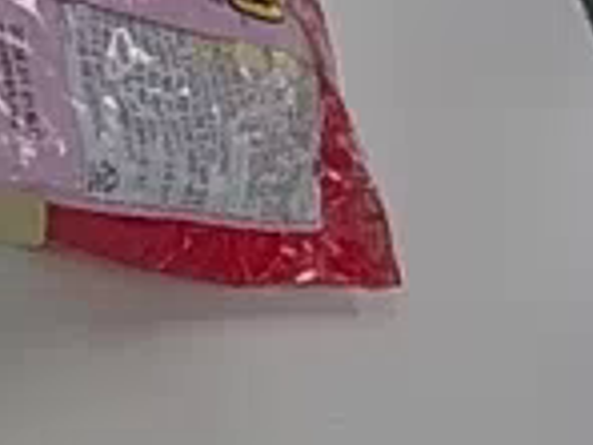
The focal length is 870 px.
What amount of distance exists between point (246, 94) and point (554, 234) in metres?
0.179

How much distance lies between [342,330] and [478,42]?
186 mm

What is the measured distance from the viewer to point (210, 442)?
254 millimetres

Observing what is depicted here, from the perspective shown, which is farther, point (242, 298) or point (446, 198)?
point (446, 198)

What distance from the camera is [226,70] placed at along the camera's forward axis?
26.3 centimetres

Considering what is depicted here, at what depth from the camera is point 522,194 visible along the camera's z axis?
394 mm

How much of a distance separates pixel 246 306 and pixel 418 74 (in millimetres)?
155

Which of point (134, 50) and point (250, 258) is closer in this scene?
point (134, 50)

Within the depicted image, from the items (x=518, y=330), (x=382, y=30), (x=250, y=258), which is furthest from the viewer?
(x=382, y=30)

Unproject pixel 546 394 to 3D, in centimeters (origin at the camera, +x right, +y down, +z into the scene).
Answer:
(8.9, 6.3, 34.6)

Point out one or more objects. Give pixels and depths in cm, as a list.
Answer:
- bag (58, 66): 21.4 cm

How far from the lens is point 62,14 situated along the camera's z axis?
8.67 inches

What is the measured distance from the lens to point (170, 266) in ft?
0.817

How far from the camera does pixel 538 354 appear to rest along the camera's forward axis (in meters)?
0.353

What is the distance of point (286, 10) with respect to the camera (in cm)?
29.4

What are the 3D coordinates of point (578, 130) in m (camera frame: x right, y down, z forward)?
(0.128, -0.044, 0.439)

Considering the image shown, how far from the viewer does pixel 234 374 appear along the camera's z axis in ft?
0.884

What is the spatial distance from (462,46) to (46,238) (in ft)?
0.832
